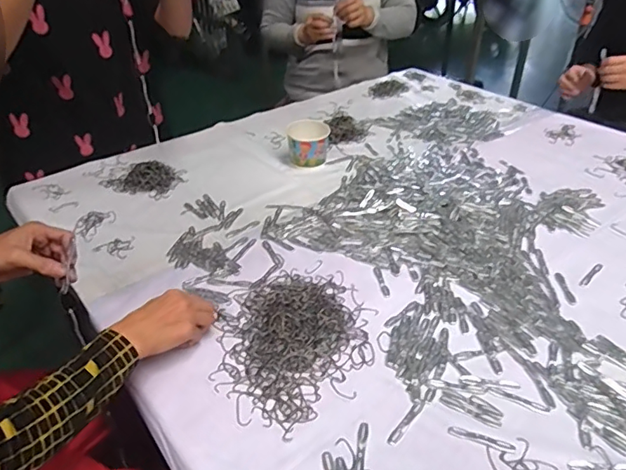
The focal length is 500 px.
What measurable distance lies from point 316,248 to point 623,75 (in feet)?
2.857

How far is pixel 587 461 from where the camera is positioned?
0.522m

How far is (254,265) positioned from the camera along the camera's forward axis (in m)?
0.795

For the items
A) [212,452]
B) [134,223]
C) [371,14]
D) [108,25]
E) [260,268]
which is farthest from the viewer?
[371,14]

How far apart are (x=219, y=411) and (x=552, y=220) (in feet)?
2.156

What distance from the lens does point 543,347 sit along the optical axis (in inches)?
25.65

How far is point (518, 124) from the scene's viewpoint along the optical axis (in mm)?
1236

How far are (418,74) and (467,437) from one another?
1273 mm

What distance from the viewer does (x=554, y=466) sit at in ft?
1.698

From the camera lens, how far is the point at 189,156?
1118mm

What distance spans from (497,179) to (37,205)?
90.7 centimetres

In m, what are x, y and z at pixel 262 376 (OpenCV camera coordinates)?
(-0.062, 0.175, 0.616)

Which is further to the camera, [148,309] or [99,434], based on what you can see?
[99,434]

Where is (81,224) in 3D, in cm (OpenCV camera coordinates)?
(-41.9, -1.9, 90.5)

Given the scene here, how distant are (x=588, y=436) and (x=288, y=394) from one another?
0.335m

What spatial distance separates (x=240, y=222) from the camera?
0.904 meters

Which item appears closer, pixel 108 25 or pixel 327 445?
pixel 327 445

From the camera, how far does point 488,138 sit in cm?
117.4

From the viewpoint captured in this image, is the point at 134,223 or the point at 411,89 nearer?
the point at 134,223

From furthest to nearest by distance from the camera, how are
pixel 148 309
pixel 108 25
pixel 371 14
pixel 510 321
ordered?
1. pixel 371 14
2. pixel 108 25
3. pixel 510 321
4. pixel 148 309

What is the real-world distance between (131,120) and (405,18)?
0.904 meters

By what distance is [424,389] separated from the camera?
59.5cm

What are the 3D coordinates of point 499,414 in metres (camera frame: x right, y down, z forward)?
(0.212, 0.204, 0.569)
